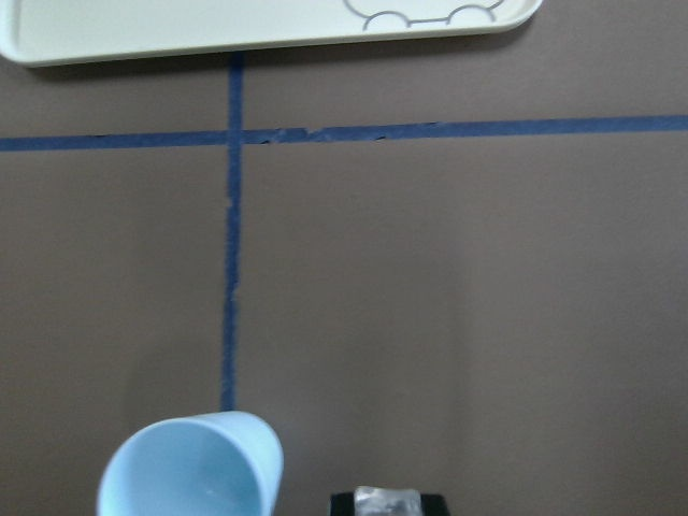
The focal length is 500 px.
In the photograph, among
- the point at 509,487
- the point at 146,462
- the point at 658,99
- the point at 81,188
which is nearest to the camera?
the point at 146,462

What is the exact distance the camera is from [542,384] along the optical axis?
0.963ft

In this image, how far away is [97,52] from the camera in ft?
1.110

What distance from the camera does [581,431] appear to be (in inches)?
11.34

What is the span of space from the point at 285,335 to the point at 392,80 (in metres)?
0.180

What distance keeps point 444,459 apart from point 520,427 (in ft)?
0.159

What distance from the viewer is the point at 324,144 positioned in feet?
1.064

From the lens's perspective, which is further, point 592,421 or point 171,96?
point 171,96

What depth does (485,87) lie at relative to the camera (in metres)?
0.320

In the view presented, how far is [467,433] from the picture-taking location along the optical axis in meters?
0.293

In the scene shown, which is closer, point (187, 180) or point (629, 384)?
point (629, 384)

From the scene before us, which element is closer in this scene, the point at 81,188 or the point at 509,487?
the point at 509,487

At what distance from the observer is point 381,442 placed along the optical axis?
11.68 inches

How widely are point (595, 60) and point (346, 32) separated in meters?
0.161

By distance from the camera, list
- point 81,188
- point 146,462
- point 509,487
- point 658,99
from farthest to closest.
point 81,188 → point 658,99 → point 509,487 → point 146,462

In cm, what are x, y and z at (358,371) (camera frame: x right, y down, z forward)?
(0.8, 7.0, 30.3)

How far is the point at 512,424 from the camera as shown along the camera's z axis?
0.292m

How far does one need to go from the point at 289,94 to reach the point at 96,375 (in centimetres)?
22.2

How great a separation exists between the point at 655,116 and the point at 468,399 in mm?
210

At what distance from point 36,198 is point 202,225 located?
119 mm

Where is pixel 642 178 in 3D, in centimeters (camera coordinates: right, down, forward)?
(18.2, -4.7, 30.4)

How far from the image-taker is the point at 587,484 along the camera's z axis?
0.284 m

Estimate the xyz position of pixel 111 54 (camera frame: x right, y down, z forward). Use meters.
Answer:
(-0.159, -0.137, 0.336)
